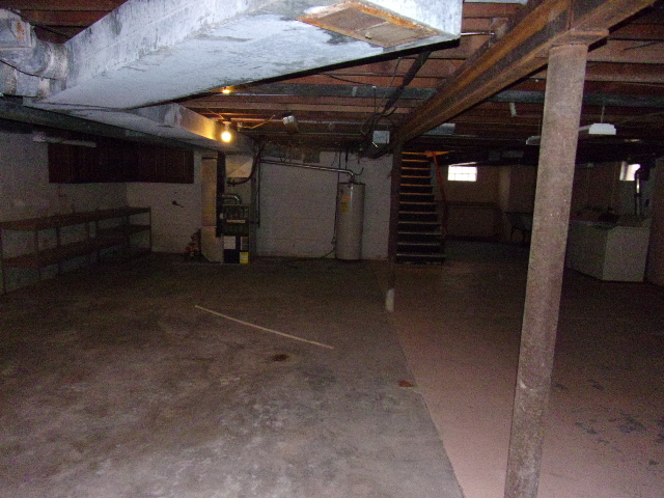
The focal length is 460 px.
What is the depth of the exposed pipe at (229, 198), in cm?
821.8
